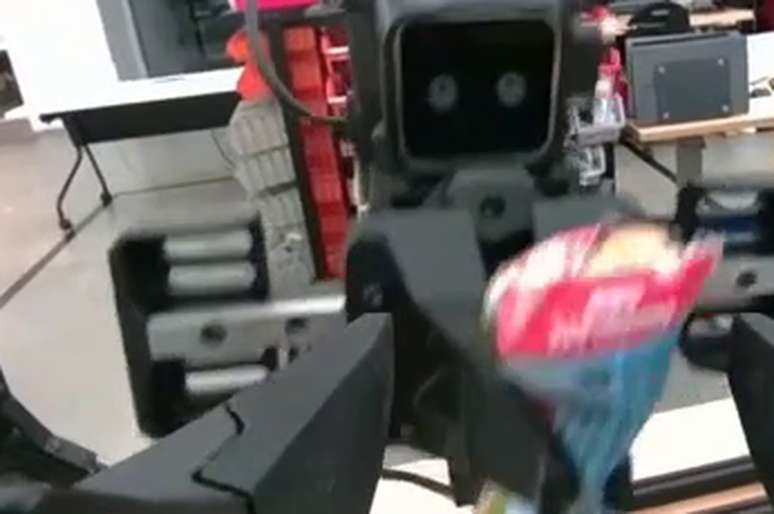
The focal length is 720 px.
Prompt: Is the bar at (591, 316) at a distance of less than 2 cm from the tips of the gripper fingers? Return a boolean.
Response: True

